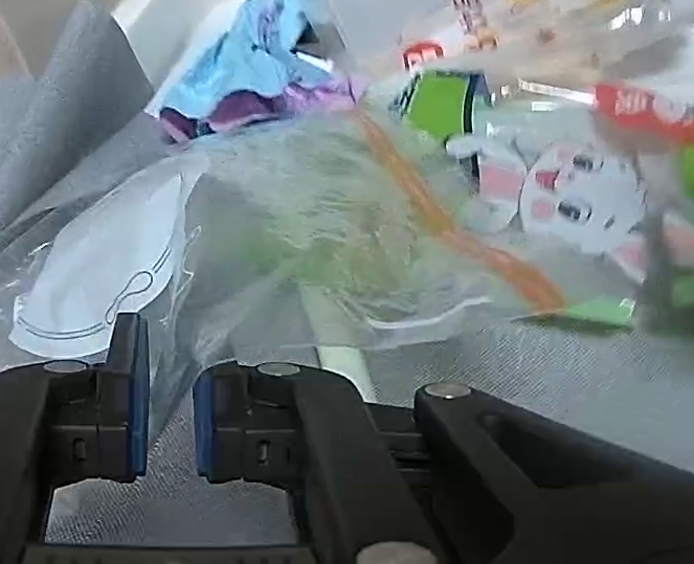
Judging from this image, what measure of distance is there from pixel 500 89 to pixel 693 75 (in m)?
0.094

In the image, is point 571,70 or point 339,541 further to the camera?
point 571,70

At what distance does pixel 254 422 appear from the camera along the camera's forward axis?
0.108 metres

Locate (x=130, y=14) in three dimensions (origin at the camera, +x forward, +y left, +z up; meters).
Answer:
(0.382, 0.111, 0.140)

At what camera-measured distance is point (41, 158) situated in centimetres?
29.6

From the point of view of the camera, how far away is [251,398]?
0.113m

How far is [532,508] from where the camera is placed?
74 mm

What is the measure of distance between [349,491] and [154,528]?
0.148 metres

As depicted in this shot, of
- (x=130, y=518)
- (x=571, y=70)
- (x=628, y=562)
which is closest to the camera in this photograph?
(x=628, y=562)

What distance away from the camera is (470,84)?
29.4 centimetres

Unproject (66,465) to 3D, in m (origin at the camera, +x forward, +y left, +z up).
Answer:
(0.094, 0.035, -0.024)

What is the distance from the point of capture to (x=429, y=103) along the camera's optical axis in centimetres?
28.6

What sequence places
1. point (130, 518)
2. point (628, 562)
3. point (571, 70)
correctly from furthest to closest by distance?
point (571, 70), point (130, 518), point (628, 562)

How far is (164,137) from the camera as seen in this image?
0.332 metres

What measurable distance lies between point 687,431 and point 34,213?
0.244 meters

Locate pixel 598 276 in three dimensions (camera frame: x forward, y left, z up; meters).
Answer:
(0.241, -0.080, 0.000)

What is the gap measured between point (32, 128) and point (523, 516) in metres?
0.281

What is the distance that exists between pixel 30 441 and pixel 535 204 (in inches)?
8.01

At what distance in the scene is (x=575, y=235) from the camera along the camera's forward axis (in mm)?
248

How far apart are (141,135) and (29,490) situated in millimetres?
277

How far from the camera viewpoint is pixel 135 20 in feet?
1.246

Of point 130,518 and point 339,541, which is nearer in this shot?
point 339,541
